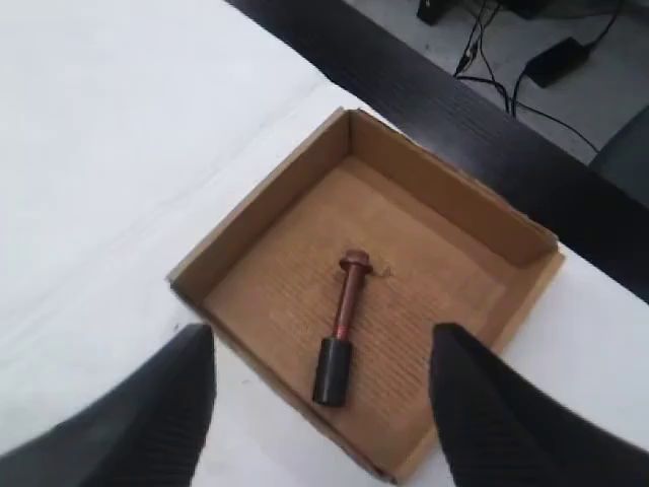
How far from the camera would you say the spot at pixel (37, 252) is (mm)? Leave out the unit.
310
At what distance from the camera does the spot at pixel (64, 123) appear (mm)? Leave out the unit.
348
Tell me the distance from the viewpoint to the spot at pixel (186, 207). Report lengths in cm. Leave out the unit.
32.3
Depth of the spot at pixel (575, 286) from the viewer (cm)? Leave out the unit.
30.5
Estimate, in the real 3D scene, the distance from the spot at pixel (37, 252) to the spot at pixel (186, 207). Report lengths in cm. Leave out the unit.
9.3
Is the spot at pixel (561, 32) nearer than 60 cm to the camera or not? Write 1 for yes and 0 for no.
0
